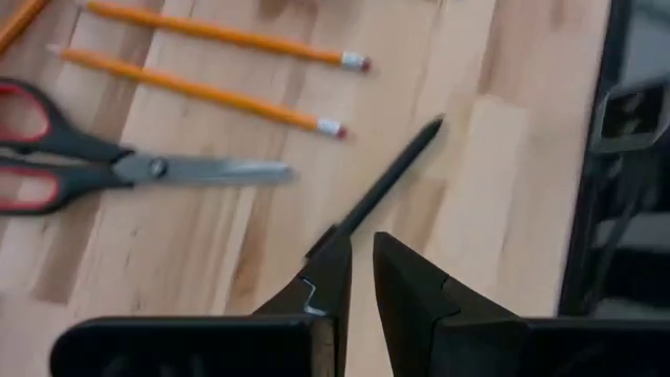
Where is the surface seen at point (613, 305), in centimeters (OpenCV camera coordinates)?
(20.2, 8.3, 24.5)

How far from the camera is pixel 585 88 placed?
253 mm

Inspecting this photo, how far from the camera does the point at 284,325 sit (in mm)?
35

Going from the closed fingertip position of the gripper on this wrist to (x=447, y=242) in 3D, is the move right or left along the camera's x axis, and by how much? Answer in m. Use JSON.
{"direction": "right", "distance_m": 0.065}

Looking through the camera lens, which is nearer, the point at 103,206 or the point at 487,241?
the point at 103,206

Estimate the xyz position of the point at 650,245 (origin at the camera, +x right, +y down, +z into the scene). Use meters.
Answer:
(0.232, 0.040, 0.248)

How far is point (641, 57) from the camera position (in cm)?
26.1

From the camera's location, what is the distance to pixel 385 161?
22.7 centimetres

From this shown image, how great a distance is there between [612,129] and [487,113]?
0.329ft

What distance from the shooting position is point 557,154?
0.246m

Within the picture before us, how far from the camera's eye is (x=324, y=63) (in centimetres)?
22.4

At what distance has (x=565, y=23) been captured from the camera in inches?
10.02

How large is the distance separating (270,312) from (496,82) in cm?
24.4

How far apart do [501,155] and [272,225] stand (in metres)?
0.166

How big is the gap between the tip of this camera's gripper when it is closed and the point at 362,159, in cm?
12.2

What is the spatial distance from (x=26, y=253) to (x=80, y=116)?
0.084 m

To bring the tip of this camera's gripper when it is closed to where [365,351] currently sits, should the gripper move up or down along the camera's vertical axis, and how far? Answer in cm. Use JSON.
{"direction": "down", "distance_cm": 8.4}

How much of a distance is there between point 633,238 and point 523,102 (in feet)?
0.427

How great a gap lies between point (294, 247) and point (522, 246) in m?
0.160

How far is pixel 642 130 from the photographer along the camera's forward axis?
0.812 feet

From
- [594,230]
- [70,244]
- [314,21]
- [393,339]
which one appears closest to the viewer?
[393,339]

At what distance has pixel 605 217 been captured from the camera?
248 millimetres

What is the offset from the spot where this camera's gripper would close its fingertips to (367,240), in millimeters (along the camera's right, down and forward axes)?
(10, 13, 112)

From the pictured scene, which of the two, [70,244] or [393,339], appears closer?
[393,339]

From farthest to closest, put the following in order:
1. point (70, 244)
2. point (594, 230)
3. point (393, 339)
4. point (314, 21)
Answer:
point (594, 230), point (314, 21), point (70, 244), point (393, 339)

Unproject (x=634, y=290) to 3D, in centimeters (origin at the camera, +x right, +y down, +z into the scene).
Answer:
(22.0, 7.3, 24.8)
